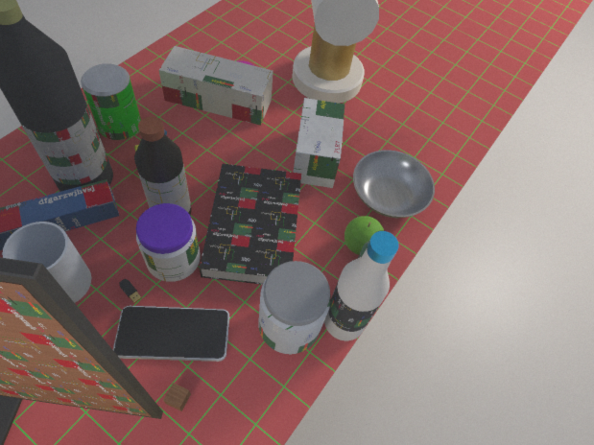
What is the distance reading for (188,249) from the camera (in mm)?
632

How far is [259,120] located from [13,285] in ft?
2.219

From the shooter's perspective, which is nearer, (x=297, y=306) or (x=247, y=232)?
(x=297, y=306)

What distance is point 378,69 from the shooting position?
97.9cm

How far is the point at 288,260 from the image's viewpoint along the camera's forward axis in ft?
2.256

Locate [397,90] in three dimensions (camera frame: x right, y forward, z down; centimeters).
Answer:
(20.6, 95.0, -27.0)

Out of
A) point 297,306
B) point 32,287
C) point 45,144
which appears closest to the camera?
point 32,287

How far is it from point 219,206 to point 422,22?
70.2 centimetres

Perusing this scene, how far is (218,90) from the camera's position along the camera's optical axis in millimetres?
817

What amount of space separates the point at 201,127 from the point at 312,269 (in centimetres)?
40.4

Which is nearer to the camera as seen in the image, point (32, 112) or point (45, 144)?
point (32, 112)

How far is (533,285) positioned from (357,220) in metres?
1.211

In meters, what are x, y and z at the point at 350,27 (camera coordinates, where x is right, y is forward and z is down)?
(0.090, 0.778, -0.327)

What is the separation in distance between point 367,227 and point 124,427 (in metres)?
0.420

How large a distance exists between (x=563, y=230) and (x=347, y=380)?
1.046 m

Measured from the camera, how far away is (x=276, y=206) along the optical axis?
736 millimetres

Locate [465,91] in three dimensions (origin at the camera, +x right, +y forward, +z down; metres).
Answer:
(0.352, 0.968, -0.273)

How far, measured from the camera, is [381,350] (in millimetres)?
1467

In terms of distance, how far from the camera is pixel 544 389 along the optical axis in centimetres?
144.9

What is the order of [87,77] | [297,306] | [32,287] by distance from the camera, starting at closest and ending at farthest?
[32,287] → [297,306] → [87,77]

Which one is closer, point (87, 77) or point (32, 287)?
point (32, 287)

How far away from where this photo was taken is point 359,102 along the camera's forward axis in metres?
0.922

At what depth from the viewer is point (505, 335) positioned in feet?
5.029
